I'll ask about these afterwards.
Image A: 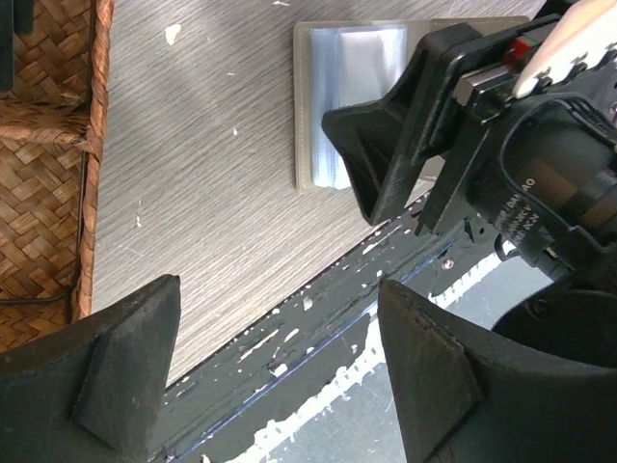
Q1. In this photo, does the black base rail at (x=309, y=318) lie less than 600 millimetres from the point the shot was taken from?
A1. Yep.

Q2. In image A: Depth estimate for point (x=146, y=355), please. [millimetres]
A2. Around 109 millimetres.

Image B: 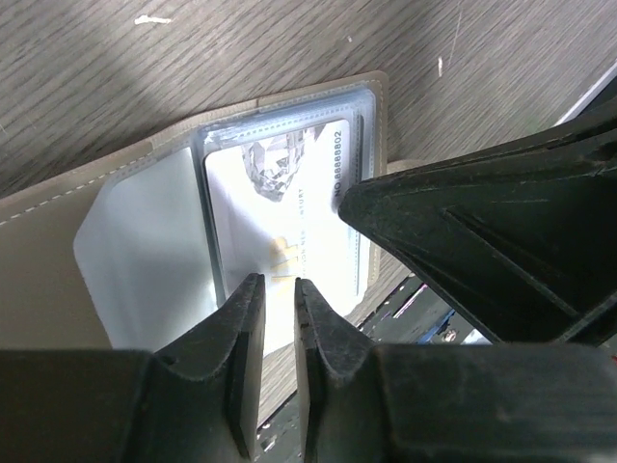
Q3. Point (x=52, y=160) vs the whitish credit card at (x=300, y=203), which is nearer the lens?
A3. Point (x=52, y=160).

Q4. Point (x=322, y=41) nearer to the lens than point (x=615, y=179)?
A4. Nope.

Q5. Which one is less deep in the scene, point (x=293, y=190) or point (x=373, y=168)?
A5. Point (x=293, y=190).

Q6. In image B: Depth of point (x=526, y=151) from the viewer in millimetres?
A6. Around 130 millimetres.

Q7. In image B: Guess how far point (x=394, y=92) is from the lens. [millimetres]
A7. Around 173 millimetres.

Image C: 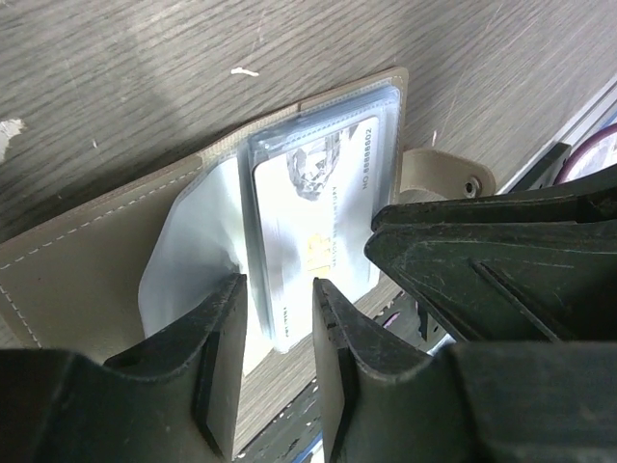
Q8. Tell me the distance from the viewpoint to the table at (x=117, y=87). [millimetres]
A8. Around 98 millimetres.

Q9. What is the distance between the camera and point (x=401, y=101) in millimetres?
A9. Around 177 millimetres.

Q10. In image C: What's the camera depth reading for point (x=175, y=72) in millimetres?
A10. Around 107 millimetres.

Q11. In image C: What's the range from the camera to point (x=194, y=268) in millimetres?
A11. Around 135 millimetres.

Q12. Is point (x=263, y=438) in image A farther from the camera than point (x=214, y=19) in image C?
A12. Yep.

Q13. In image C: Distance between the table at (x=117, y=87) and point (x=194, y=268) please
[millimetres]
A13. Around 60 millimetres.

